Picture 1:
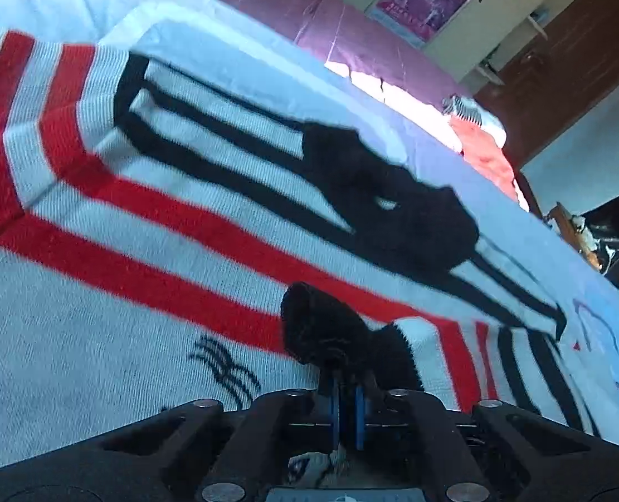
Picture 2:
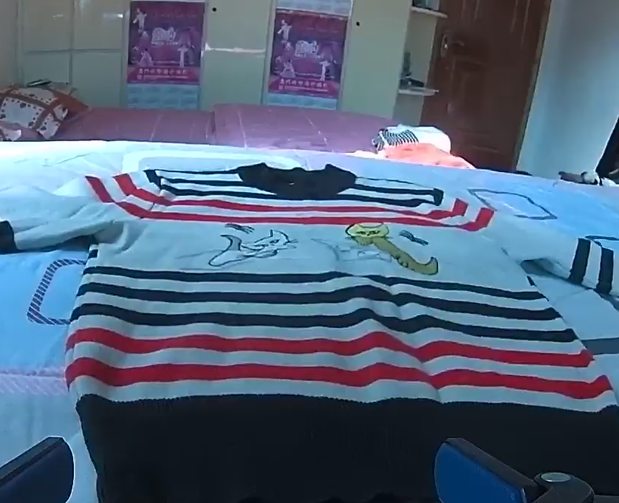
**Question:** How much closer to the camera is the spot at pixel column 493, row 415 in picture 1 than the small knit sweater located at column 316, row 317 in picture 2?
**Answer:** 0.35 m

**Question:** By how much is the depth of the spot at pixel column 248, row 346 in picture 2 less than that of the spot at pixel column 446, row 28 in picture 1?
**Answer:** 1.77 m

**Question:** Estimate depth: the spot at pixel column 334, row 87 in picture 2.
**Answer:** 3.00 m

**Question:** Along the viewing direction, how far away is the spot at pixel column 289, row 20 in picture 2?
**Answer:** 2.80 m

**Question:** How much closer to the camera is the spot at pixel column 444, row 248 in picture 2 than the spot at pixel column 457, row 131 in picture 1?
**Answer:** 0.61 m

